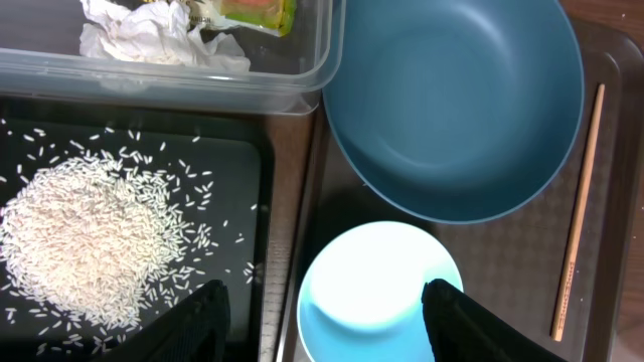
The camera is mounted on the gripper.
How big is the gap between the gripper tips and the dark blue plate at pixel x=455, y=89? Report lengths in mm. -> That's about 246 mm.
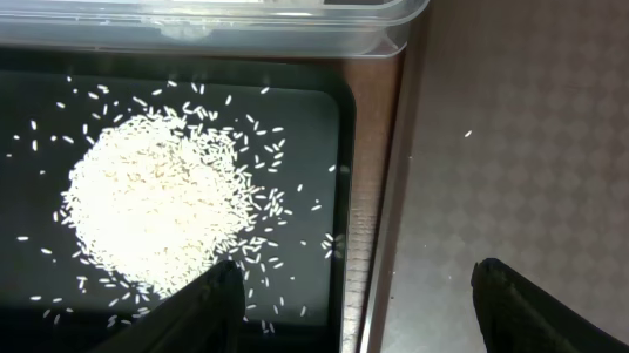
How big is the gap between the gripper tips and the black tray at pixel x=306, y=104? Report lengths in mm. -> That's about 170 mm.
